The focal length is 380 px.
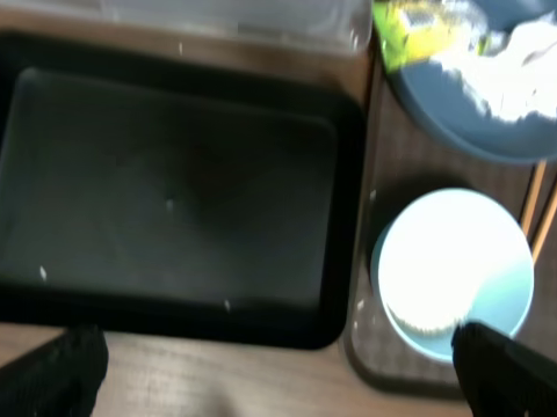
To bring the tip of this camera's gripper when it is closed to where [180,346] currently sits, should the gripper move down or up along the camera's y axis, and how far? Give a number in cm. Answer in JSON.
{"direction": "down", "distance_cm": 7.0}

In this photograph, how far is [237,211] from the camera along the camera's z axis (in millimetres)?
293

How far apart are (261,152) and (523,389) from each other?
0.831ft

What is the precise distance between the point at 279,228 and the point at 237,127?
0.09 metres

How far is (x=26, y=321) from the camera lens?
24.8 cm

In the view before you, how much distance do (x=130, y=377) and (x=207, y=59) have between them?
0.25m

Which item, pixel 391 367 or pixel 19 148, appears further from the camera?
pixel 391 367

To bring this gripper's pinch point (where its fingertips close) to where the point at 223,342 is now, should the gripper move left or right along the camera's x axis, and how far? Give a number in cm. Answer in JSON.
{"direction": "left", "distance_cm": 4.0}

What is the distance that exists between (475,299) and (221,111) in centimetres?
25.6

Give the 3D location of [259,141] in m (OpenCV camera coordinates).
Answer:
(-0.015, -0.053, 0.301)

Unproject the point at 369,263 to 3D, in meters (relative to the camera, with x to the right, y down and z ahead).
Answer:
(0.074, 0.045, 0.308)

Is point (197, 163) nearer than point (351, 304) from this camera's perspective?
No

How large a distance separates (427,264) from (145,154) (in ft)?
0.79

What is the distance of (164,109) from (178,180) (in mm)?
57

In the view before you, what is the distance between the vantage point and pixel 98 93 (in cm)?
28.6

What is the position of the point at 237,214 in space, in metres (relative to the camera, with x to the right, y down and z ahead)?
(-0.032, 0.005, 0.293)

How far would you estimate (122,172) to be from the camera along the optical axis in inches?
11.15

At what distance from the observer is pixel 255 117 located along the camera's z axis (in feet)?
0.99

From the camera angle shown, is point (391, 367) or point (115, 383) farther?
point (391, 367)

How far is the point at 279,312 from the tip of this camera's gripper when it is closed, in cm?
20.2

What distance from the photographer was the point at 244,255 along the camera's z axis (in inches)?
11.46

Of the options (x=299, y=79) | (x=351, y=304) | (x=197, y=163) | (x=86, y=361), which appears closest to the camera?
(x=86, y=361)

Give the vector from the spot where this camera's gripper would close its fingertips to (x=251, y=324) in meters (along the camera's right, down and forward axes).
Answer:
(-0.020, 0.055, 0.192)

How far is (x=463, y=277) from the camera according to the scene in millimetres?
311

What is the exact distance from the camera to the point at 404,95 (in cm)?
29.3

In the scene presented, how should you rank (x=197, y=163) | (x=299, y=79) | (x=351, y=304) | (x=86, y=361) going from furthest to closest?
1. (x=299, y=79)
2. (x=197, y=163)
3. (x=351, y=304)
4. (x=86, y=361)

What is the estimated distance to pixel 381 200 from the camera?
1.027 feet
